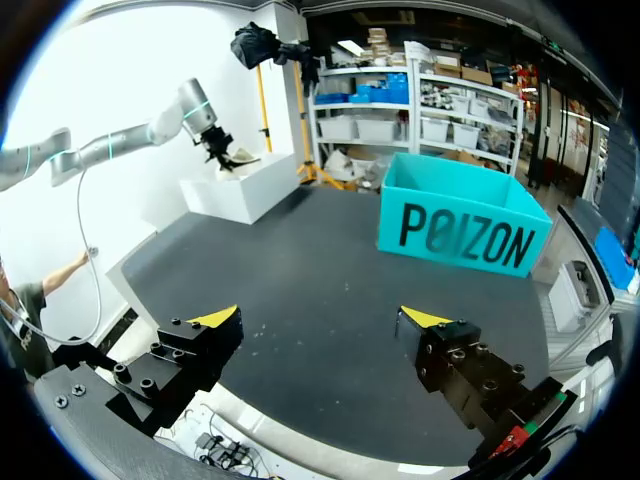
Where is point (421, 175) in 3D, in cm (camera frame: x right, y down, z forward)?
(30.2, -19.0, 57.8)

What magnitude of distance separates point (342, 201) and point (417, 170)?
0.260 meters

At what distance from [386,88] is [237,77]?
1455mm

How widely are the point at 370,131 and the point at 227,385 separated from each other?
2.341m

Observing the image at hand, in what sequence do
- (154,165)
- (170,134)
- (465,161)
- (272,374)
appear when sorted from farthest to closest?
(465,161) → (154,165) → (170,134) → (272,374)

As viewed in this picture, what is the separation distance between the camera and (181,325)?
67 mm

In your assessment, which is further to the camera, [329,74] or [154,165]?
[329,74]

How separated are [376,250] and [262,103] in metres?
1.546

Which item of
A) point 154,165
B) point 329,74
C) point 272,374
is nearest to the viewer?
point 272,374

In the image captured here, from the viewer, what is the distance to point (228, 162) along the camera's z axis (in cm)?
66.7

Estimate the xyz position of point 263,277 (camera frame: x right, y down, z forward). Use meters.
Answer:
(-0.126, 0.085, 0.433)

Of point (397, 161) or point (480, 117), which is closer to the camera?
point (397, 161)

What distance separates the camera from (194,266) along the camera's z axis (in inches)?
18.77

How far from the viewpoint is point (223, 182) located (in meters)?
0.567

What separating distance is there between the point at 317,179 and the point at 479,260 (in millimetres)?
2325

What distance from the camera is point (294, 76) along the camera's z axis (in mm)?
1859

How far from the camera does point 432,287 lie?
1.190ft

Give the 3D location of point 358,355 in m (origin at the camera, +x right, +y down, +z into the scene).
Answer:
(0.054, 0.176, 0.279)

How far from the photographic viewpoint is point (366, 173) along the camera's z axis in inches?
80.51

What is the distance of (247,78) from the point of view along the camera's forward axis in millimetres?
1510

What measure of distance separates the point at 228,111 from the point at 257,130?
0.390 metres

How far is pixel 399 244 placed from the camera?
1.422 ft

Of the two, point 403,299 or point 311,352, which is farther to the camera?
point 403,299
